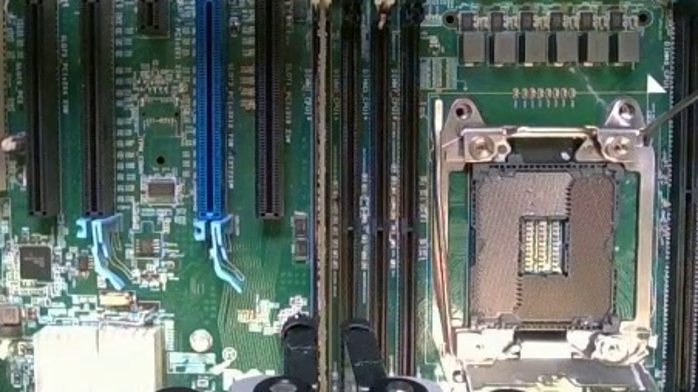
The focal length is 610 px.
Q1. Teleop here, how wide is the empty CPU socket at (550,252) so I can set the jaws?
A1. 1.9 inches

